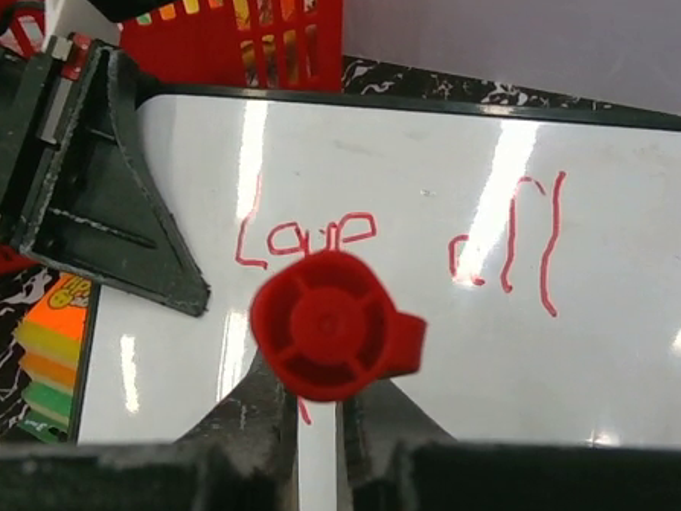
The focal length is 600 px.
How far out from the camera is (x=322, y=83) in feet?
1.473

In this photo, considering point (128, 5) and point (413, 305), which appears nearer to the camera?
point (413, 305)

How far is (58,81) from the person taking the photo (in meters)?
0.255

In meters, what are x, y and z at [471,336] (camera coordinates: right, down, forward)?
(0.054, 0.033, 0.245)

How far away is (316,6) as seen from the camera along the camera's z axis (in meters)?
0.403

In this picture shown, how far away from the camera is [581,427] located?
0.234 m

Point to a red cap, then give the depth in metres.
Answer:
(326, 327), 0.065 metres

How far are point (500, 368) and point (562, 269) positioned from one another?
0.048m

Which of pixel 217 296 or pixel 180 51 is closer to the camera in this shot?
pixel 217 296

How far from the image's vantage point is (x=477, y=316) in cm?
24.6

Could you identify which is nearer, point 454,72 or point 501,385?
point 501,385

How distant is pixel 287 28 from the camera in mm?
403

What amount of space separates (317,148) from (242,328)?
8.7cm

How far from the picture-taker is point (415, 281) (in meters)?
0.251

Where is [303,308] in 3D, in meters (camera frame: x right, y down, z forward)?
(-0.004, 0.006, 0.065)

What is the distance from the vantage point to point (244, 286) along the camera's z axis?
0.268 metres

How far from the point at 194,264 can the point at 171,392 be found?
59 millimetres

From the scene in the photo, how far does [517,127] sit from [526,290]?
0.069m
